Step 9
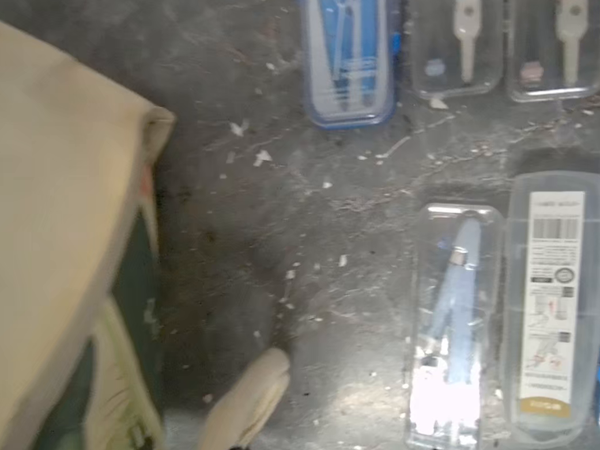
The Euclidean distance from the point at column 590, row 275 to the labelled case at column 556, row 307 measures 2.3 cm.
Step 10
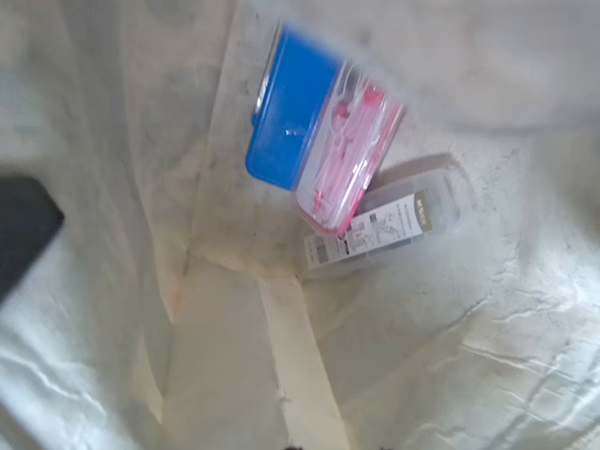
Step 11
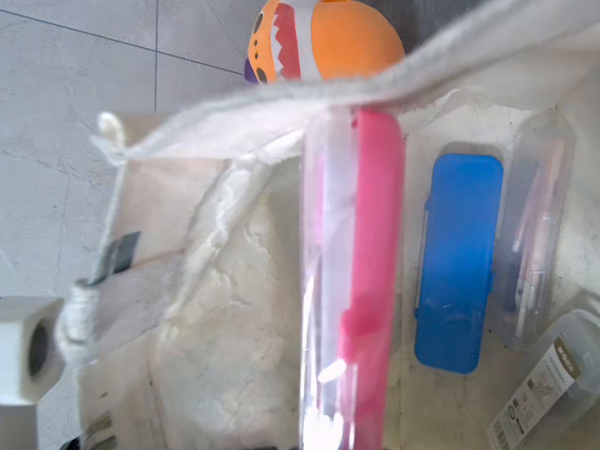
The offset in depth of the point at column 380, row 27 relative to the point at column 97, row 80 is -14.4 cm.
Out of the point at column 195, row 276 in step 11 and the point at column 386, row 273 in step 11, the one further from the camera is the point at column 195, row 276 in step 11.
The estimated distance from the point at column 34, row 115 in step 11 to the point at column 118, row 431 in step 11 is 43.3 cm.
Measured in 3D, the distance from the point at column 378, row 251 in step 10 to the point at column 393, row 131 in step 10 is 7.2 cm.
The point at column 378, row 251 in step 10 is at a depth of 25.1 cm.
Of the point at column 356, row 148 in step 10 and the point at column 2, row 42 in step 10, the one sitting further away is the point at column 356, row 148 in step 10.
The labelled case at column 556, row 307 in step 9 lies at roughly 19.1 cm from the camera.
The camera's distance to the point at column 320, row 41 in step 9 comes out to 21.8 cm.
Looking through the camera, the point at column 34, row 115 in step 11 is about 47.3 cm away.
